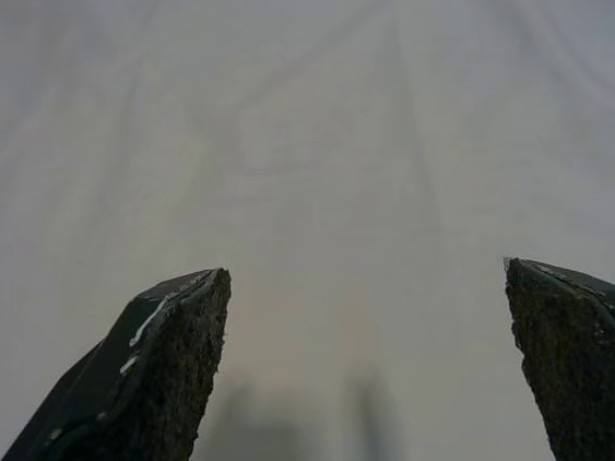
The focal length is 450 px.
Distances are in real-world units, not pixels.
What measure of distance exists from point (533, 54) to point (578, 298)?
1.281 feet

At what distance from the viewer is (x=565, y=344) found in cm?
7.7

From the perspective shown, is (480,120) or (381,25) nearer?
(480,120)

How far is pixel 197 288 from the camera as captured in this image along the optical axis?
0.089 meters

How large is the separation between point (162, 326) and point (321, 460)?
201 millimetres

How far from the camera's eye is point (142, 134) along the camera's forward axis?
40.9cm

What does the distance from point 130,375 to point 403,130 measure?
33.1 cm

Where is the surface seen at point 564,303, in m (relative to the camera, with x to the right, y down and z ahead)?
(0.046, 0.013, 0.077)

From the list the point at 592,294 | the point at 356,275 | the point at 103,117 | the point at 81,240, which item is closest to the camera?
the point at 592,294

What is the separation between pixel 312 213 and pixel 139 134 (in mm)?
191

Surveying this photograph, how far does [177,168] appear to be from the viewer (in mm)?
377

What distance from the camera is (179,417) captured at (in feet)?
0.249

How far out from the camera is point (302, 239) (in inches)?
12.41

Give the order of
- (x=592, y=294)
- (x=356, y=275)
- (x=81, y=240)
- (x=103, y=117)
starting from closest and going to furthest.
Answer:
(x=592, y=294)
(x=356, y=275)
(x=81, y=240)
(x=103, y=117)

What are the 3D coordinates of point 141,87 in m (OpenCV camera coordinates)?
(-0.164, -0.141, 0.448)

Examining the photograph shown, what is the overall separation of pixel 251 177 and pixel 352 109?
10.7cm

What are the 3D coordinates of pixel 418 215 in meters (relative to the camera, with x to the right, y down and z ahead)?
(0.078, -0.010, 0.311)

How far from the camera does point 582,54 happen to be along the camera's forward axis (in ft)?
1.238

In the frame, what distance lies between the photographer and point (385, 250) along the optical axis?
0.299 meters

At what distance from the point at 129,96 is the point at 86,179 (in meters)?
0.105

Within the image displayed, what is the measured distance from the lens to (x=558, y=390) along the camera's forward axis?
79 mm

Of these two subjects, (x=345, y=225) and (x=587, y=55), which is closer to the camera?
(x=345, y=225)

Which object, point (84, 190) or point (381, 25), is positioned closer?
point (84, 190)
